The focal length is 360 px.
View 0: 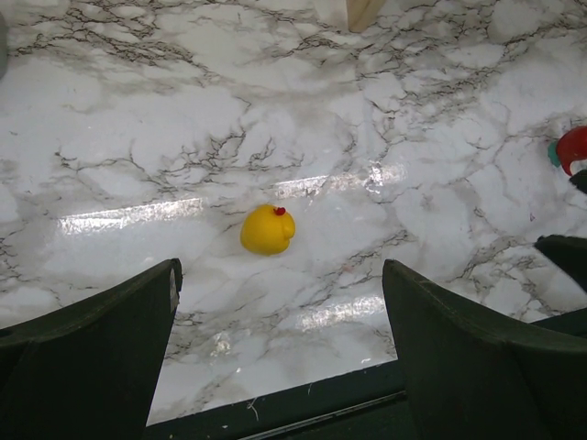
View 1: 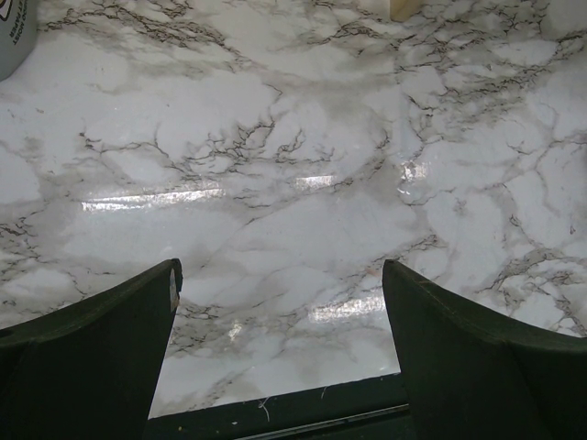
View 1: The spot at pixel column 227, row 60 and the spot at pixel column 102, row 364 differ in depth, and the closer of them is the spot at pixel column 102, row 364.
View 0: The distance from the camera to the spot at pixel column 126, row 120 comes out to 0.29 m.
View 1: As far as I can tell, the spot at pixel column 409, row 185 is 0.32 m from the camera.
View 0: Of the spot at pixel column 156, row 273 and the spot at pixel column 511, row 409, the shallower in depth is the spot at pixel column 511, row 409.
